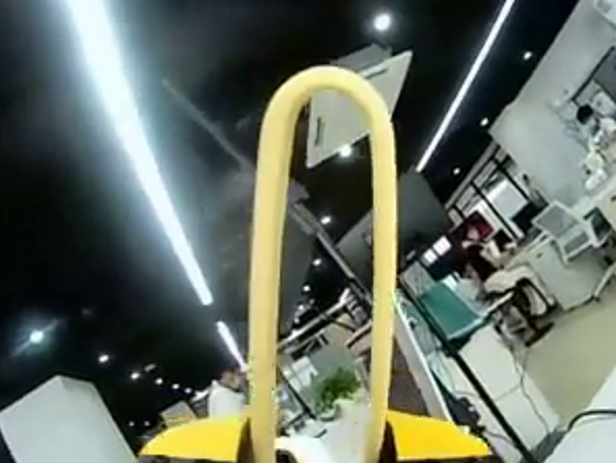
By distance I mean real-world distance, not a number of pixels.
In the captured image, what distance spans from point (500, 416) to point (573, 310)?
8.495 ft

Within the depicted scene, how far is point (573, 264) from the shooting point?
3.41m

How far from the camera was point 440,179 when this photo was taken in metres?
5.63

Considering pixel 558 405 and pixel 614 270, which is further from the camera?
pixel 614 270

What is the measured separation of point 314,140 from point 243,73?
0.78 m

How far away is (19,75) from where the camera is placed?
6.005 ft

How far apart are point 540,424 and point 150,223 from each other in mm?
3066

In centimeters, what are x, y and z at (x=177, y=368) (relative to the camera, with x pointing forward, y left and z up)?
(588.2, 187.8, -197.4)

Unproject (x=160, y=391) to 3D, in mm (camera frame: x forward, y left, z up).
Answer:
(5792, 2133, -2322)

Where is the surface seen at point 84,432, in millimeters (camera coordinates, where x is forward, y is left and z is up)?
(4203, 2596, -2346)

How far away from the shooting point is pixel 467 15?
3.44 m

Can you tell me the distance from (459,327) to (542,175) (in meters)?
4.21

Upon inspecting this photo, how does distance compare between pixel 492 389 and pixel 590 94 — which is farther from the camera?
pixel 590 94

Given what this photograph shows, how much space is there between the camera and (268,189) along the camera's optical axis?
83 millimetres

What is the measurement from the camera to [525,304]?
4099 millimetres

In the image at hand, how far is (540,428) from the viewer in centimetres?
171.3

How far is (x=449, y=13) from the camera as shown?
10.812 feet

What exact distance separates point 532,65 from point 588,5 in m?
1.20

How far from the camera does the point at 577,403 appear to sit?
194.2 centimetres

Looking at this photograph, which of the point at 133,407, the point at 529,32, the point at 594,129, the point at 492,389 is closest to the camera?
the point at 492,389

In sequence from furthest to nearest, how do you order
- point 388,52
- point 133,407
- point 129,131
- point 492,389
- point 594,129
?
point 133,407
point 594,129
point 388,52
point 129,131
point 492,389

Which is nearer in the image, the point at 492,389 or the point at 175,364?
the point at 492,389

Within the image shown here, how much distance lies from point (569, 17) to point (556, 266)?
125.71 inches
